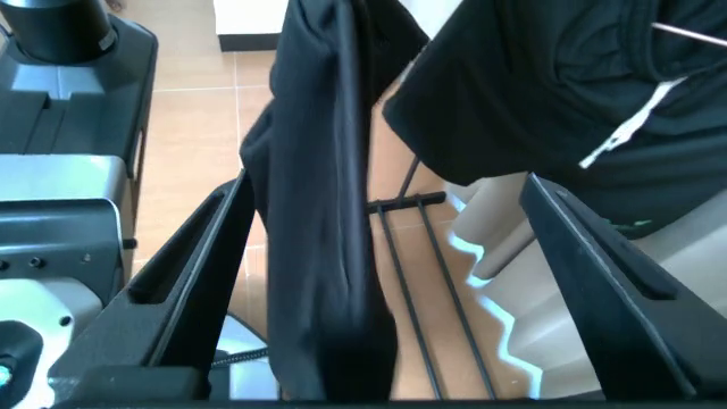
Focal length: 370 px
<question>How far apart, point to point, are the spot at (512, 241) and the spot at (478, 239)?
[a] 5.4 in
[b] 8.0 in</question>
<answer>b</answer>
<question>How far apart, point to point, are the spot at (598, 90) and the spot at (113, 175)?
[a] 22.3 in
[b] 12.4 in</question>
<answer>a</answer>
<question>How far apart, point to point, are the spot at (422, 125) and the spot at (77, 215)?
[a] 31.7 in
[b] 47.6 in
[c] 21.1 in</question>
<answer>c</answer>
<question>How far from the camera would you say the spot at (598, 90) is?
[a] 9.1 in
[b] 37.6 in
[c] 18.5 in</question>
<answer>c</answer>
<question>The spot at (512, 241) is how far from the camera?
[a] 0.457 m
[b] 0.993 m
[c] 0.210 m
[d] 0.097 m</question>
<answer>b</answer>
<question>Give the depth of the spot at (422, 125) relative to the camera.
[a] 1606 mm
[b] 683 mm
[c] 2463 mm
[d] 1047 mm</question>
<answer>b</answer>
